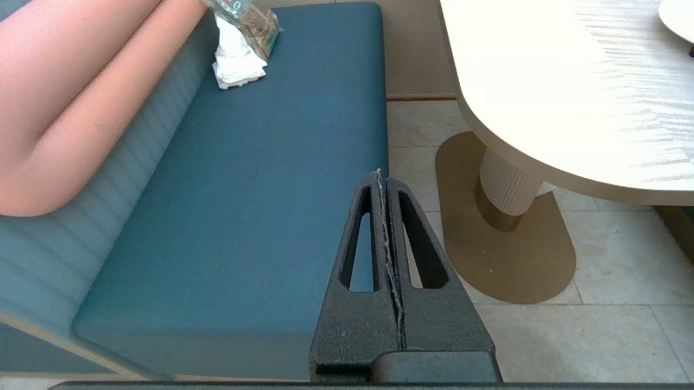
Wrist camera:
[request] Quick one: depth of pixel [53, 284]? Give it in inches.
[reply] 19.9
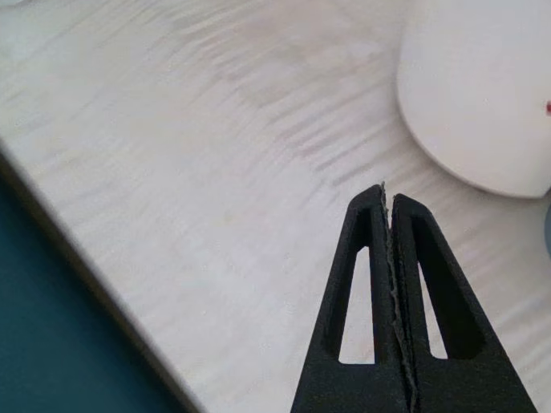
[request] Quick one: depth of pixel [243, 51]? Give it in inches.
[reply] 19.8
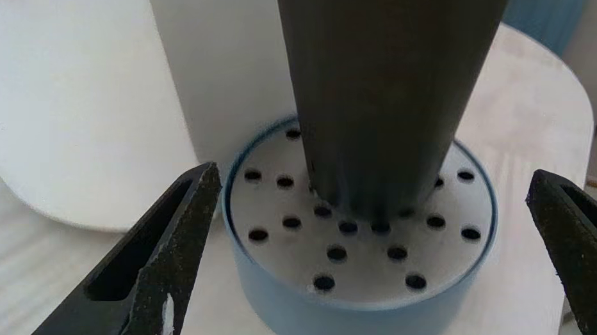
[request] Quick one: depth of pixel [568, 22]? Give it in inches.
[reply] 37.8
